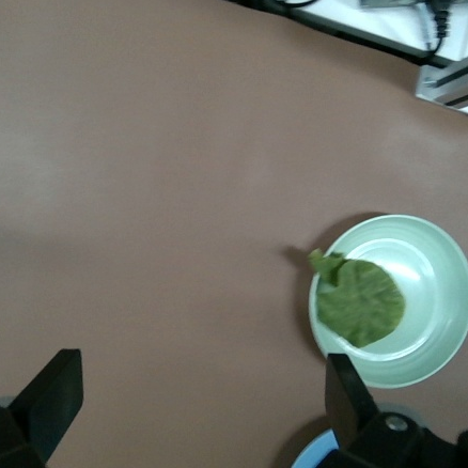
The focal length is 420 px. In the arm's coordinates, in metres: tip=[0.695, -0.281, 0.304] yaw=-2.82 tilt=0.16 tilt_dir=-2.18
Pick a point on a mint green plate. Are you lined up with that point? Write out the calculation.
Mint green plate: pixel (425, 262)
Spot straight below the gripper: (188, 274)
Gap right in the picture ≈ 0.280 m
Gap up in the picture ≈ 0.006 m
Picture right, in the arm's axes = (cos(yaw), sin(yaw)) = (cos(-2.82), sin(-2.82)) = (-0.949, -0.316)
Picture up, in the arm's axes = (-sin(yaw), cos(yaw)) = (0.316, -0.949)
Move = gap right × picture right + gap up × picture up = 0.280 × (-0.949, -0.316) + 0.006 × (0.316, -0.949) = (-0.264, -0.094) m
Goal = tip + move = (0.695, -0.281) + (-0.264, -0.094) = (0.431, -0.375) m
Length of the move = √((-0.264)² + (-0.094)²) = 0.280 m
Lined up (within 0.02 m)? 0.280 ≥ 0.02, so no
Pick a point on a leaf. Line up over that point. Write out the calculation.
Leaf: pixel (363, 308)
Spot straight below the gripper: (188, 274)
Gap right in the picture ≈ 0.200 m
Gap up in the picture ≈ -0.045 m
Picture right, in the arm's axes = (cos(yaw), sin(yaw)) = (cos(-2.82), sin(-2.82)) = (-0.949, -0.316)
Picture up, in the arm's axes = (-sin(yaw), cos(yaw)) = (0.316, -0.949)
Move = gap right × picture right + gap up × picture up = 0.200 × (-0.949, -0.316) + (-0.045) × (0.316, -0.949) = (-0.204, -0.020) m
Goal = tip + move = (0.695, -0.281) + (-0.204, -0.020) = (0.491, -0.301) m
Length of the move = √((-0.204)² + (-0.020)²) = 0.205 m
Lined up already (within 0.02 m)? 0.205 ≥ 0.02, so no
